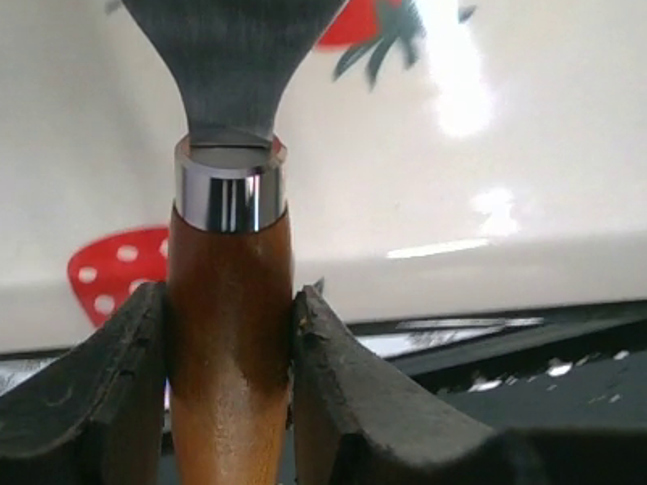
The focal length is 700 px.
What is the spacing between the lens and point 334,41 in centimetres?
18.0

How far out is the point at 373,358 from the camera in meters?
0.103

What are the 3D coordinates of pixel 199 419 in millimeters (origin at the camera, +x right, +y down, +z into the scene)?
(-24, 34, 132)

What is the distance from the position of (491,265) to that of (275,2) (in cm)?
14.5

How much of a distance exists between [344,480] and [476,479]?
0.097 ft

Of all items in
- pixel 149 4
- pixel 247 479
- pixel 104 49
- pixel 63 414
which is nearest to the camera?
pixel 63 414

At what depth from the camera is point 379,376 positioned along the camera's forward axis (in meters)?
0.096

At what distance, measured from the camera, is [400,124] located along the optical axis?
195 mm

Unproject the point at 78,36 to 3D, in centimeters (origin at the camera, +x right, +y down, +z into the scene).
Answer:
(-6.5, -5.4, 17.3)

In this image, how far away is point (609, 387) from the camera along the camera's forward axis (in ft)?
0.872

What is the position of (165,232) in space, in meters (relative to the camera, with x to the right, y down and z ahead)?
(-0.050, -0.003, 0.212)

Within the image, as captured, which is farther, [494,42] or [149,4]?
[494,42]

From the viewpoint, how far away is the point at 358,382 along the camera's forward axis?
0.093 metres

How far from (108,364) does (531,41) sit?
0.459 feet

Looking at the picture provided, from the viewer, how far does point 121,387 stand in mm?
87

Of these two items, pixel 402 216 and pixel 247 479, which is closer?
pixel 247 479

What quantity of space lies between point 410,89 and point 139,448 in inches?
5.08

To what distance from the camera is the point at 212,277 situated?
4.68 inches

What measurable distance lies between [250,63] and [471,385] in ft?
0.619

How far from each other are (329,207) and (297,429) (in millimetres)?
107

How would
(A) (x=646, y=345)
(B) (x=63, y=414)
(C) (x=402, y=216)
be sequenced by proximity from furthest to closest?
(A) (x=646, y=345) → (C) (x=402, y=216) → (B) (x=63, y=414)

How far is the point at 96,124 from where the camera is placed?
0.619 feet

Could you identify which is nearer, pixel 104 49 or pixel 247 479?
pixel 247 479
